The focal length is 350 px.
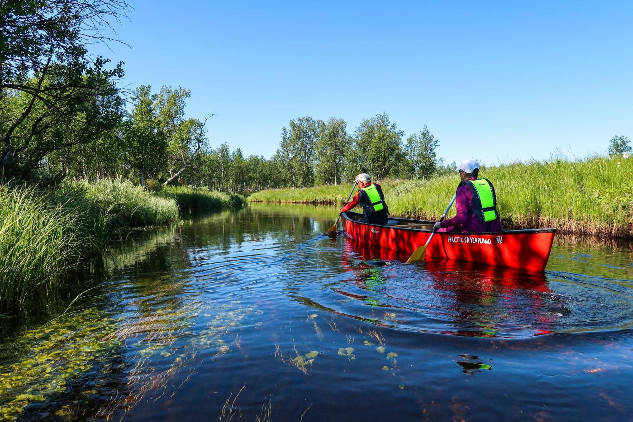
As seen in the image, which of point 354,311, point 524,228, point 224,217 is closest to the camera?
point 354,311

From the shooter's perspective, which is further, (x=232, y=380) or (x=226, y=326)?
(x=226, y=326)

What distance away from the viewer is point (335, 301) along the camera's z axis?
531 centimetres

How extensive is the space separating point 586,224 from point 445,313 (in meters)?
9.02

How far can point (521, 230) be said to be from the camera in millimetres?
6355

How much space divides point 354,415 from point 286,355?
3.73 ft

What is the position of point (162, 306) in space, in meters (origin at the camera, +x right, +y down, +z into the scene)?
(-2.34, 1.46, 5.25)

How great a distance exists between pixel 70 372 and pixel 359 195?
29.4ft

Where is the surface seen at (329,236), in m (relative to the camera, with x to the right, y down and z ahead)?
(0.52, 1.04, 13.91)

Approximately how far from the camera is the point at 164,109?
1636 inches

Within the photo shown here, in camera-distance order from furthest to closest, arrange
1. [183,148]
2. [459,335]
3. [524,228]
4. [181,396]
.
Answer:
[183,148]
[524,228]
[459,335]
[181,396]

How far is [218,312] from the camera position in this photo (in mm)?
4945

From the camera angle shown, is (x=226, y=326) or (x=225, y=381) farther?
(x=226, y=326)

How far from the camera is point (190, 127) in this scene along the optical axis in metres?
38.2

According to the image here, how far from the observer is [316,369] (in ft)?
10.6

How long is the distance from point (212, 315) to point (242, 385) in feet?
6.47

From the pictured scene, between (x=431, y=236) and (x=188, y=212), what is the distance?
24.5 metres

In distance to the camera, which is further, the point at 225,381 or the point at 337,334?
the point at 337,334

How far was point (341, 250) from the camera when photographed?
34.6 ft

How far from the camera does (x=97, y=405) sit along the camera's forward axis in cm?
278

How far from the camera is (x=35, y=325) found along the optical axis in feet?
14.9

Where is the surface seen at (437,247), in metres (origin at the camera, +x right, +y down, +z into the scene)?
(2.87, 0.86, 8.20)

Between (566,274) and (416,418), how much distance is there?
5.51m
